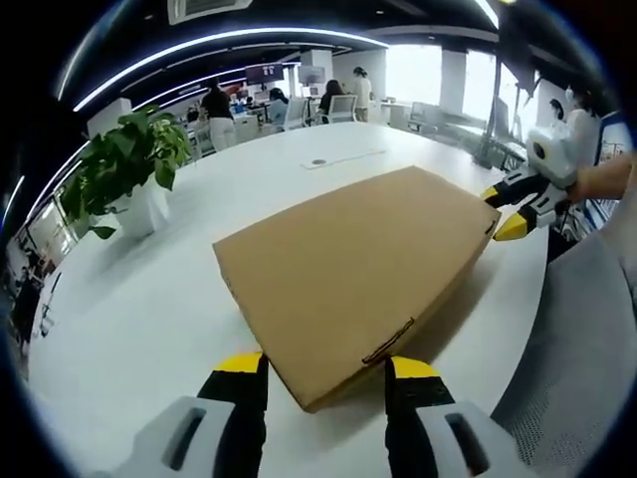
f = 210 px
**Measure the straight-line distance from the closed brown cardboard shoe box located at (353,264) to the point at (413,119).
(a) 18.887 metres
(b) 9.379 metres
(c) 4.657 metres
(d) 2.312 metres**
c

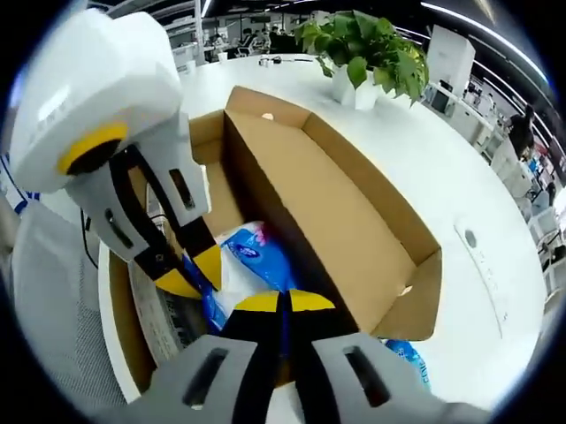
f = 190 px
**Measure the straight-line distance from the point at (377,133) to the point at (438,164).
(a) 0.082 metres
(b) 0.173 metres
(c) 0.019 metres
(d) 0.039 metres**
b

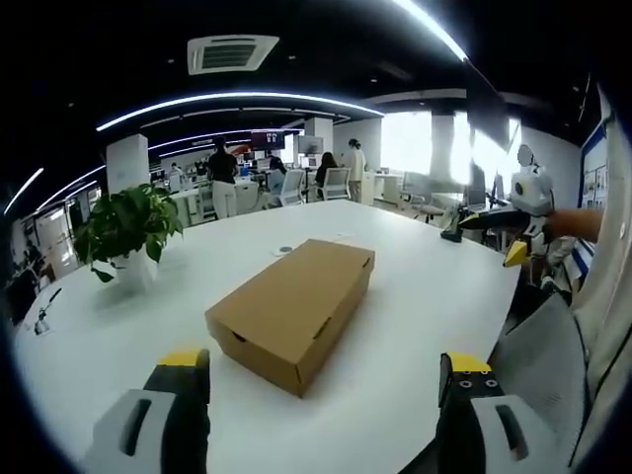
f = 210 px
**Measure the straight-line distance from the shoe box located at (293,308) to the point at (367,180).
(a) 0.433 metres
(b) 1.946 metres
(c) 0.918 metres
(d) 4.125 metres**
d

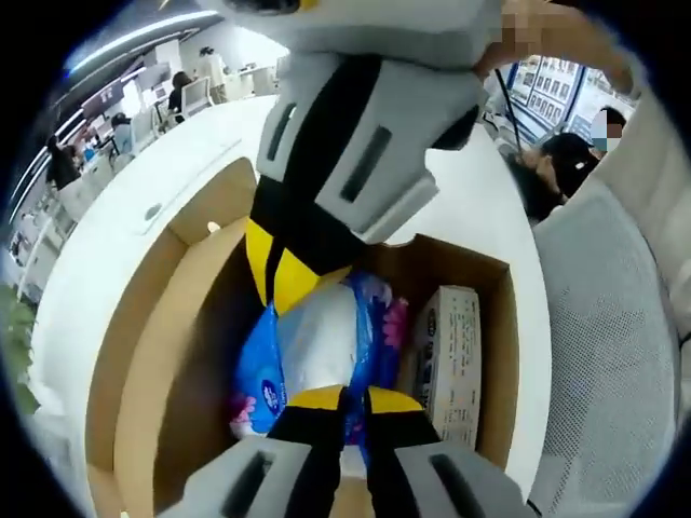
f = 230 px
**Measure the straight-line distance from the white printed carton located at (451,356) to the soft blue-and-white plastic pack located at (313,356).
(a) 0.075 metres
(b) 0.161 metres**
a

